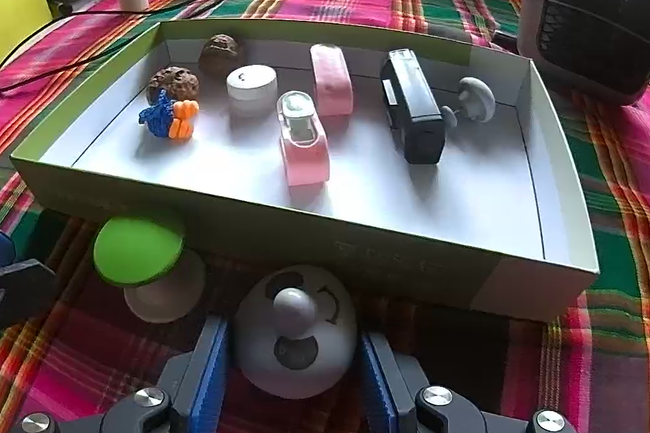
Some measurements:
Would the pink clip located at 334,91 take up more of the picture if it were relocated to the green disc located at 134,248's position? yes
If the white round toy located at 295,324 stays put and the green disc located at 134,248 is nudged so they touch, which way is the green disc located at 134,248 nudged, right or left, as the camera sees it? right
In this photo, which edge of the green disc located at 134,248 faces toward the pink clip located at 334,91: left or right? right
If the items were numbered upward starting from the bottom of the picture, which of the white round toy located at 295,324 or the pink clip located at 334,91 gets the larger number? the pink clip
